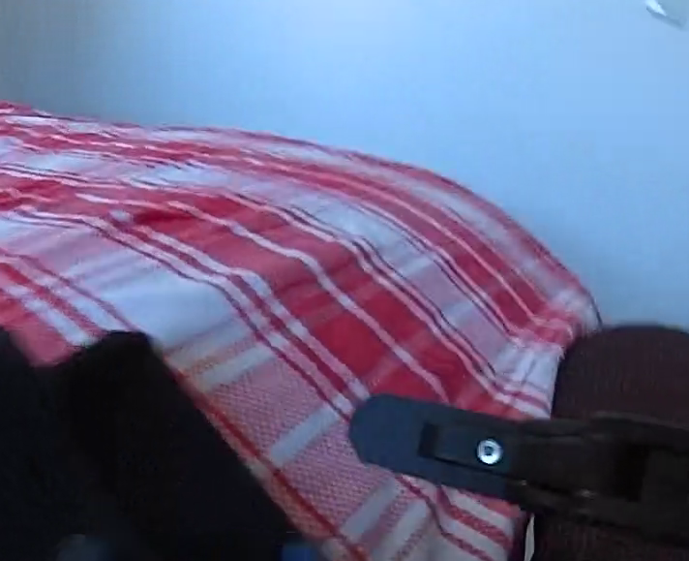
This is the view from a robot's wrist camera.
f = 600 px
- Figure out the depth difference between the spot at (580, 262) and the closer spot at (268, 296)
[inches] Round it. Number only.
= 39
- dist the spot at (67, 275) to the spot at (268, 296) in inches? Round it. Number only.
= 4
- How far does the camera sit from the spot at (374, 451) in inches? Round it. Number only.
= 6
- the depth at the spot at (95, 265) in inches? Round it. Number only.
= 10
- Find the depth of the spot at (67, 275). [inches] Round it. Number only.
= 10
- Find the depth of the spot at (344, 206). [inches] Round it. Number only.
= 16
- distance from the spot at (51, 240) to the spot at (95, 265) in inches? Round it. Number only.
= 2
